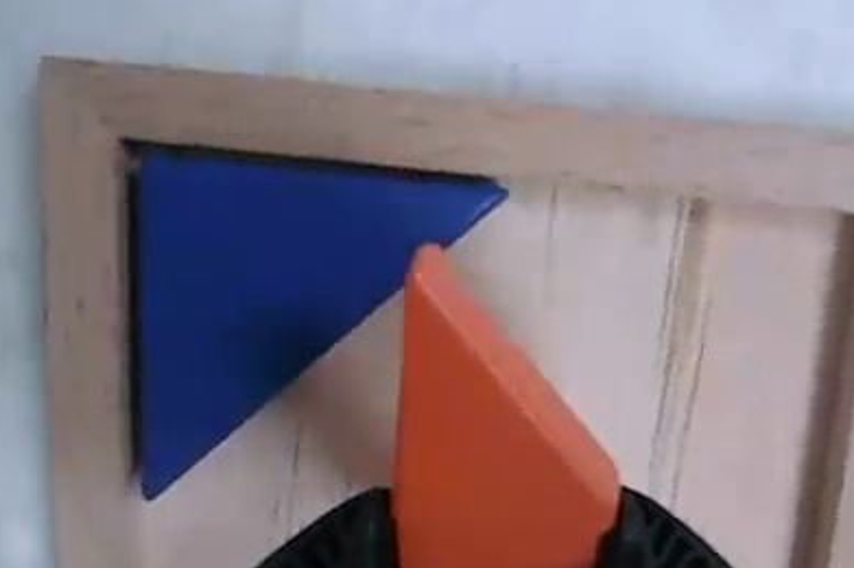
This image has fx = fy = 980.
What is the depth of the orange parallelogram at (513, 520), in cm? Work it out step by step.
Actual size ≈ 2.8 cm
Edge pixels: (392, 512), (612, 527)
Apparent size = sqrt((612 - 392)^2 + (527 - 512)^2) = 221 px
Distance from the camera = focal length * actual size / apparent size = 980 * 2.8 / 221 = 12.4 cm
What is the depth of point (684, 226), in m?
0.139
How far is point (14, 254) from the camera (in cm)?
13.9
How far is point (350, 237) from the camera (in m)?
0.133
